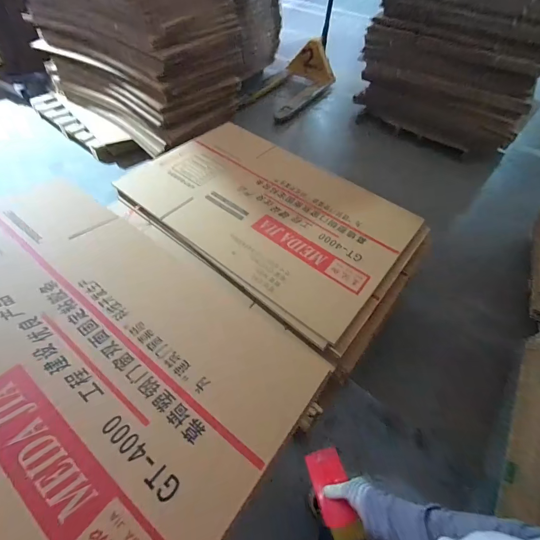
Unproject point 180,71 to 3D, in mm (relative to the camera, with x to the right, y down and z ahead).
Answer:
(-612, -1361, 2042)

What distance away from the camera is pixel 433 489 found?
1.31 meters

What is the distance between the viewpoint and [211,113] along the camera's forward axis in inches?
98.23

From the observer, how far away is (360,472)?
130.9cm

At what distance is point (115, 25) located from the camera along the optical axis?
6.287 feet

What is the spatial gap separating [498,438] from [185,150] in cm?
210.2

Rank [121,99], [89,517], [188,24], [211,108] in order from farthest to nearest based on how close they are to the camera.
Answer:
[211,108]
[121,99]
[188,24]
[89,517]

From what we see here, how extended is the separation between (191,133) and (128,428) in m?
2.28

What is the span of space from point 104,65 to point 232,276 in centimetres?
205.7

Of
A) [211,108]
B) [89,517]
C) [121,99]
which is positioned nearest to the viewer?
[89,517]

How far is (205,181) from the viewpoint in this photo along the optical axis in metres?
1.60

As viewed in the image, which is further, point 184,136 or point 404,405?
point 184,136

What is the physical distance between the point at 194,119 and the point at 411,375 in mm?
2322

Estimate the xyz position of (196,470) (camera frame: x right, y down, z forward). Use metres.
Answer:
(-0.160, 0.433, 0.648)

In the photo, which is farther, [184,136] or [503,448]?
[184,136]

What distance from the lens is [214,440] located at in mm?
688

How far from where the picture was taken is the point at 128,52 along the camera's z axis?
6.656 ft

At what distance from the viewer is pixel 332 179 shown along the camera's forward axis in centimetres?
158.9

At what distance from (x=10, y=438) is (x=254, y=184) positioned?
4.403 feet

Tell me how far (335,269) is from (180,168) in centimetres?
102.2

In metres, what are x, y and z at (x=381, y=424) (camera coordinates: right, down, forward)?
(0.542, 0.753, 1.484)

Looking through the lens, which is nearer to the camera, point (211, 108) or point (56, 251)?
point (56, 251)

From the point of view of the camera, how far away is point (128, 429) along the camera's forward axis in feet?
2.25
